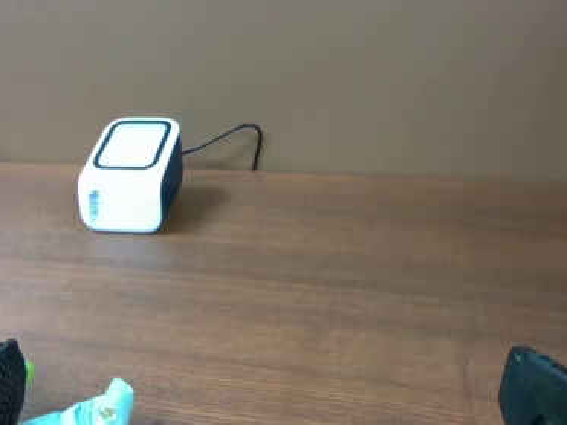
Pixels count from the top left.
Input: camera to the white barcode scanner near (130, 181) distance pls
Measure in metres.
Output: 0.492 m.
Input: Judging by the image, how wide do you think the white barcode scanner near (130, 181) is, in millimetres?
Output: 104 mm.
